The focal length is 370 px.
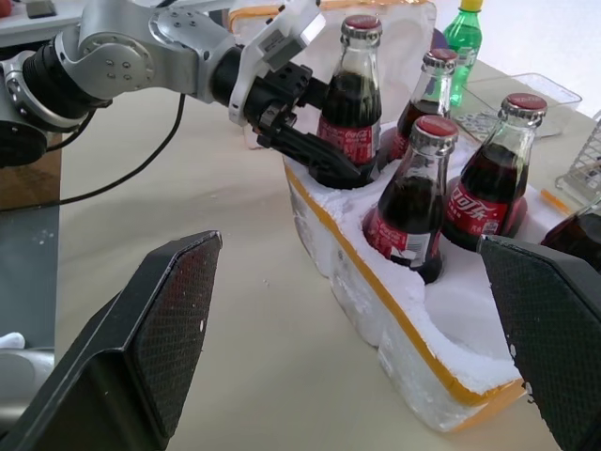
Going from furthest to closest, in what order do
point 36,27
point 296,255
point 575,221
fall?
point 36,27, point 296,255, point 575,221

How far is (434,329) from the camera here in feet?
0.709

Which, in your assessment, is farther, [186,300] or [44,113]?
[44,113]

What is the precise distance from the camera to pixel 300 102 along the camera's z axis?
1.066 ft

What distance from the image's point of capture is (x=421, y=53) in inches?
18.83

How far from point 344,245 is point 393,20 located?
31.9 centimetres

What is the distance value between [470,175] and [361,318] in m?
0.138

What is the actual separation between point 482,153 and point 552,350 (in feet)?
0.734

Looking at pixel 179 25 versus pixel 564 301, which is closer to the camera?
pixel 564 301

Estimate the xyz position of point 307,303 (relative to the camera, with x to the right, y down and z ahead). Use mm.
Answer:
(10, 73, 349)

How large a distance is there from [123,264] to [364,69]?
0.305 m

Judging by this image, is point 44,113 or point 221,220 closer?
point 44,113

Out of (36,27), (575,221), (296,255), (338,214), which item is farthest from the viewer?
(36,27)

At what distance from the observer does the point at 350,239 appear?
26.9 cm

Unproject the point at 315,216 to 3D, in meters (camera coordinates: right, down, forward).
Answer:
(0.016, -0.008, 0.314)

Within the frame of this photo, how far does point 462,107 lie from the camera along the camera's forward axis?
0.611 meters

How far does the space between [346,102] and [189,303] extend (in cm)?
23.3

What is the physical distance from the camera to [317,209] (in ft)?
0.993

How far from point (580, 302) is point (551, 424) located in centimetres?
2.6

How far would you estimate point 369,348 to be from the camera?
1.029 feet

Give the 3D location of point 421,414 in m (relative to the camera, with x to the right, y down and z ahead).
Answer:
(0.086, 0.131, 0.254)

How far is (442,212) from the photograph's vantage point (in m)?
0.243

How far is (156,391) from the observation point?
0.207ft
